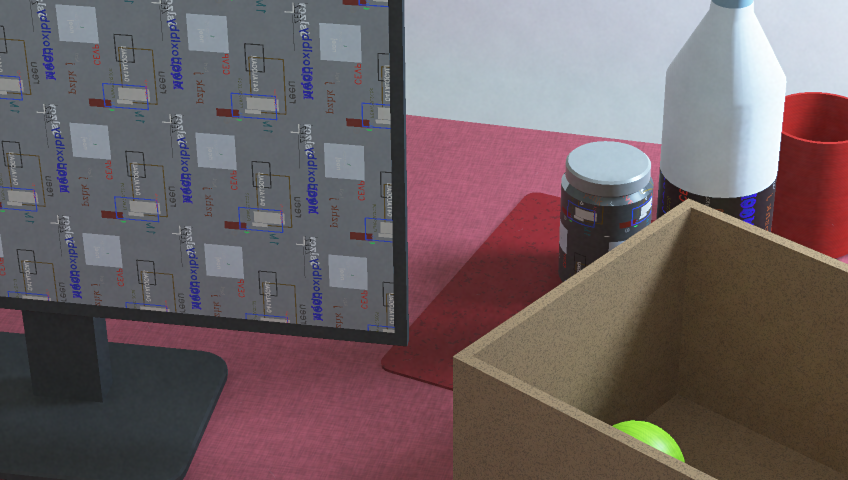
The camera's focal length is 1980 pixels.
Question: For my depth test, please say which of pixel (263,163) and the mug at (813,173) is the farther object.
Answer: the mug at (813,173)

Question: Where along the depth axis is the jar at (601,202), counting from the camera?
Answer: 1.57 meters

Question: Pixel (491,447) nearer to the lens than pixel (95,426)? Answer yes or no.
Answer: yes

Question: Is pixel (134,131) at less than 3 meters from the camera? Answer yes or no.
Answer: yes

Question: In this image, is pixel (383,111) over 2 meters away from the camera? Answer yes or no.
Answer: no

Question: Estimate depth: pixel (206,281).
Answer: 1.41 meters

